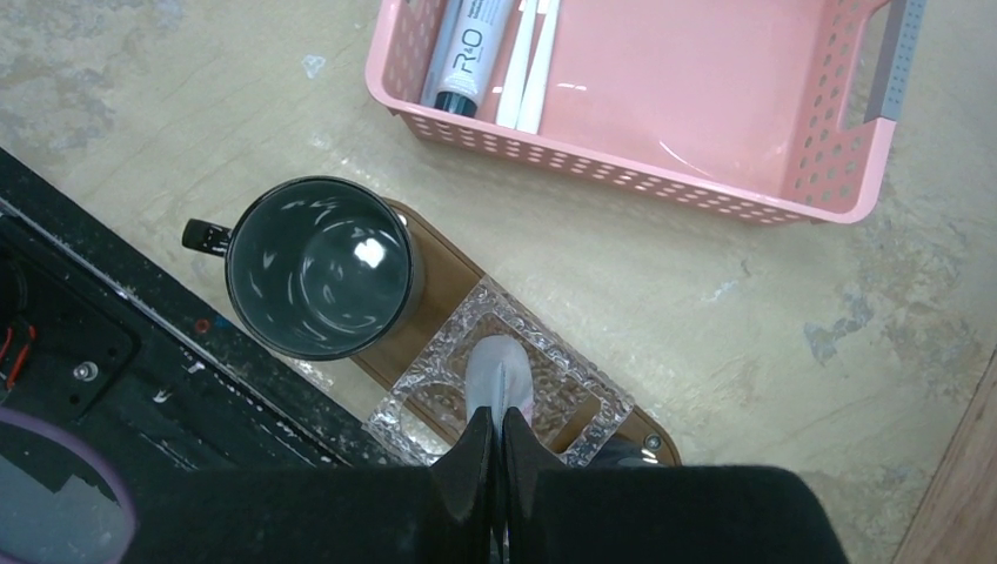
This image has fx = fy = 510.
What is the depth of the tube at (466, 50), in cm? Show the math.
Real size ~ 3.0 cm
Endpoints: (450, 45), (494, 60)
Apparent size = sqrt((494 - 450)**2 + (60 - 45)**2) = 46 px
Depth = focal length * real size / apparent size = 510 * 3.0 / 46 = 33.3 cm
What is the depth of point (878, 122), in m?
0.29
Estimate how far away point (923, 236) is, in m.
0.37
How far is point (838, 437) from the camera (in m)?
0.37
